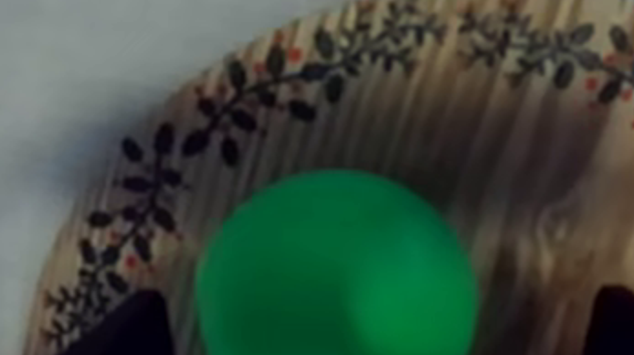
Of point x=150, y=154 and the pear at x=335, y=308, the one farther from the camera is point x=150, y=154.
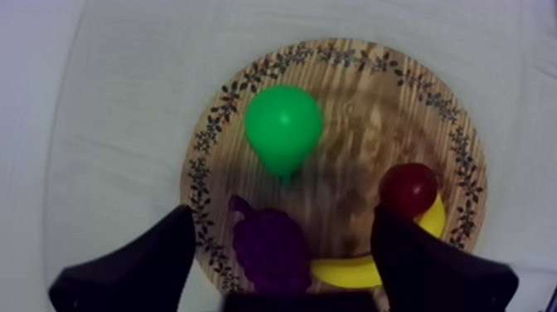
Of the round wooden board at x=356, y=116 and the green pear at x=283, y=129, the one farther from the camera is the round wooden board.
